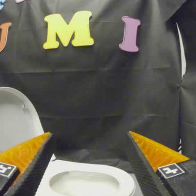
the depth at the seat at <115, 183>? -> About 44.6 centimeters.
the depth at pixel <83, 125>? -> About 112.5 centimeters.
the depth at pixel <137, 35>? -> About 95.9 centimeters.
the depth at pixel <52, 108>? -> About 110.5 centimeters.
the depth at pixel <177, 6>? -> About 63.3 centimeters.
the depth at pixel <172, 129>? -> About 88.7 centimeters.
